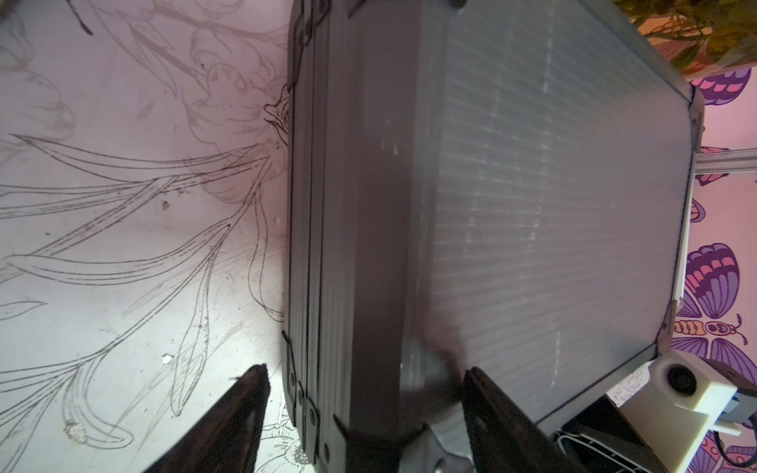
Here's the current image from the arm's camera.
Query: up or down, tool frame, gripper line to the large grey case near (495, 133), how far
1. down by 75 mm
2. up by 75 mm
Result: 2.
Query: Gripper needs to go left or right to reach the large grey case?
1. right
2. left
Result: 1.
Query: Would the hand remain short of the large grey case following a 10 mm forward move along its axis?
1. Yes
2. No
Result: 1.
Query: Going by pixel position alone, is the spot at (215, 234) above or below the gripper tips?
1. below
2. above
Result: 2.
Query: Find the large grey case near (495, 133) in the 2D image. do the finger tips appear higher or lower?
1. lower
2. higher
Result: 1.
